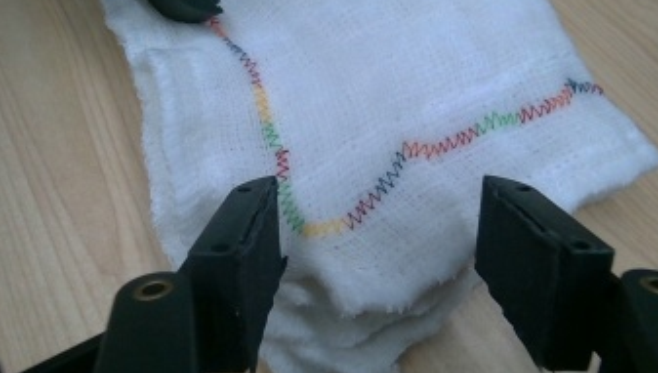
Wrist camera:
From where the picture was taken, the surface at [545, 229] is about 6.9 centimeters away.
Compared with the surface at [537, 20], the surface at [653, 32] is farther from the lens by 4.8 centimeters.
The depth of the surface at [299, 317] is 9.1 centimeters.
